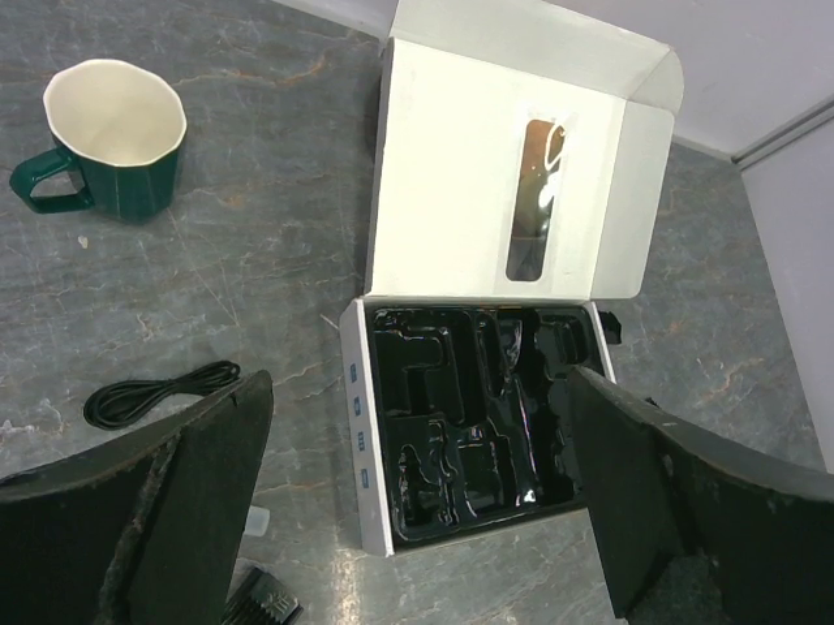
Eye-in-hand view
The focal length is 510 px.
L/R offset from the fingertips to the green mug ... Left 22.3 cm.
the box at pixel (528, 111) approach depth from the fingertips ... 35.5 cm.
tool tip to the black tray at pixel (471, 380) along axis ... 17.5 cm.
